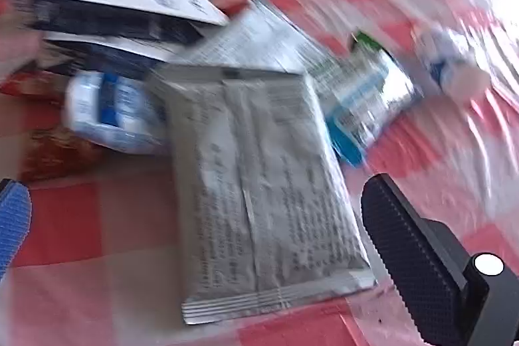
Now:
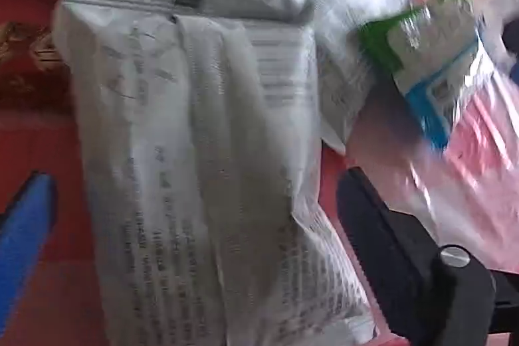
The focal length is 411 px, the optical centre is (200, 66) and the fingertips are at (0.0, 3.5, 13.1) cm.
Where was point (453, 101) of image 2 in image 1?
[358, 125]
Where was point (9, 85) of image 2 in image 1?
[43, 162]
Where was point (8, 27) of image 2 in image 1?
[37, 127]
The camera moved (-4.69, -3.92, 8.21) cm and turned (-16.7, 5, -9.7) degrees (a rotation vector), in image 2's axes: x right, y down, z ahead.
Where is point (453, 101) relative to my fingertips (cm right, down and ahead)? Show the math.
Same point in image 1: (358, 125)
Lens distortion: too large to triangulate
Depth ≈ 17.4 cm
Right of the camera ≈ 12.5 cm
Down from the camera ≈ 1.7 cm
Offset = (right, down, depth) - fingertips = (12.5, 1.7, 17.4) - (0.0, 3.5, 13.1) = (12.5, -1.8, 4.3) cm
Between the fingers? no
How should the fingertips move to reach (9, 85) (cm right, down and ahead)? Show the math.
Same point in image 1: (43, 162)
Lens distortion: significant, but it mostly cancels in the depth
With the camera's turn undone = (43, 162) rotated by (16.7, -5, 9.7) degrees = (-1, 11)
Parallax in y = 11 - 85 = -74 px
Pixels from centre = 11 - 66 = -55 px
Depth = (focal length · move down - pixels from centre · move ahead) / parallax = (411 · (-3.92) - (-55) · 8.21) / (-74) = (-1611.12 - (-451.55)) / (-74) = -1159.57 / (-74) = 15.7 cm
Right of the camera ≈ -7.9 cm
Down from the camera ≈ 0.8 cm
Offset = (right, down, depth) - fingertips = (-7.9, 0.8, 15.7) - (0.0, 3.5, 13.1) = (-7.9, -2.7, 2.6) cm
Between the fingers? no
